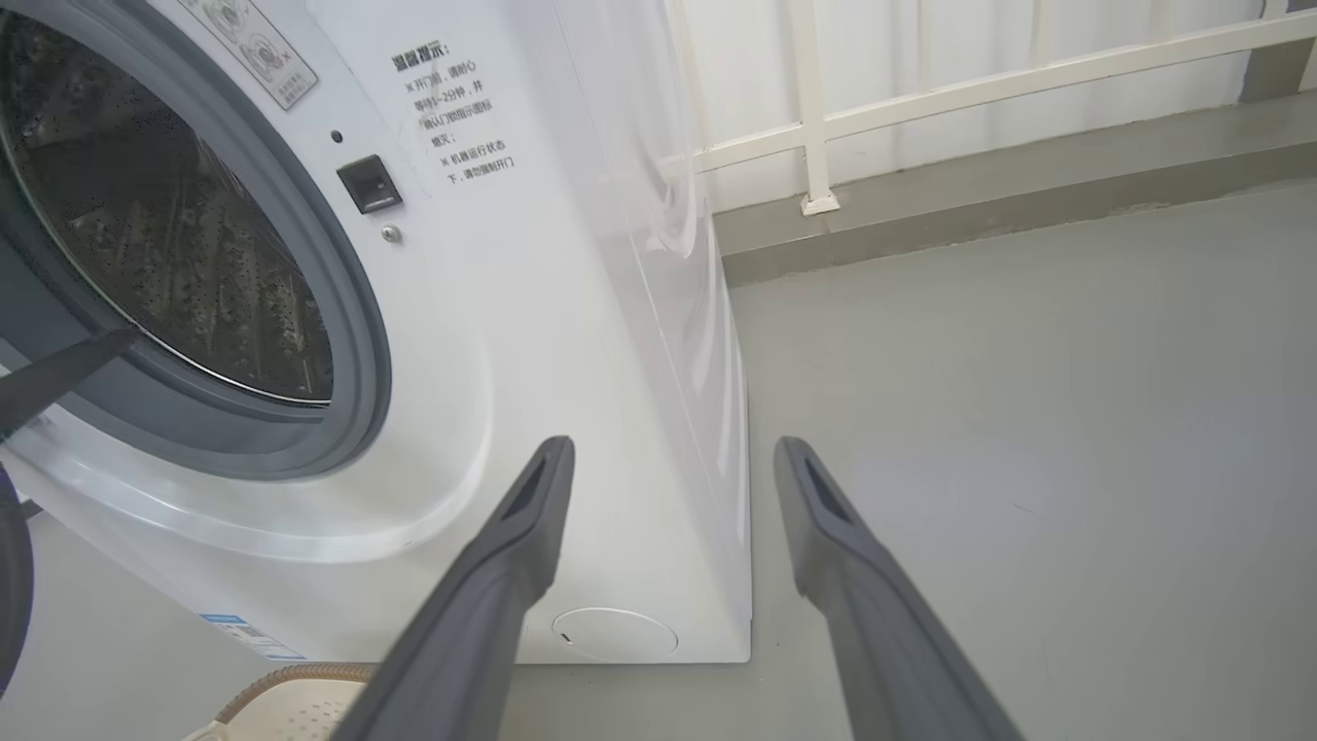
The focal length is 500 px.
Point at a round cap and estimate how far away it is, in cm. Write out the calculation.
Pixel: (614, 634)
Endpoints: (553, 628), (677, 642)
Size in the image = √((677 - 553)² + (642 - 628)²) = 125 px
True size ≈ 10.4 cm
Distance from the camera = focal length · true size / size in the image = 500 · 10.4 / 125 = 41.6 cm
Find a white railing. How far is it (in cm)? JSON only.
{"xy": [813, 125], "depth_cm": 87.8}
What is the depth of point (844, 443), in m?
0.621
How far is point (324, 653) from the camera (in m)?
0.518
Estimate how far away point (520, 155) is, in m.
0.185
